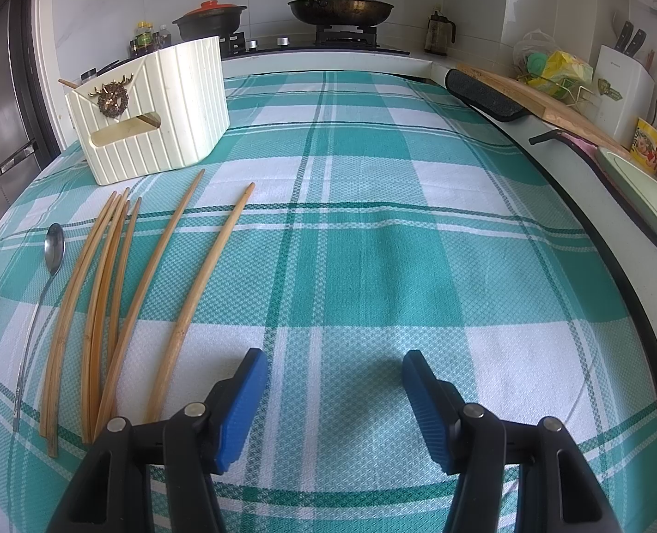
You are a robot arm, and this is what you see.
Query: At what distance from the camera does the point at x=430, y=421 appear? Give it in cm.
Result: 7
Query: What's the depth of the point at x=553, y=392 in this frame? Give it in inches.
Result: 4
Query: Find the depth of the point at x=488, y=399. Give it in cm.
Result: 10
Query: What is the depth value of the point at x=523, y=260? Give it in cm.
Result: 16
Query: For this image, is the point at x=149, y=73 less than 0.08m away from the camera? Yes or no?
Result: No
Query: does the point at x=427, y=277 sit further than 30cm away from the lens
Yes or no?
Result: No
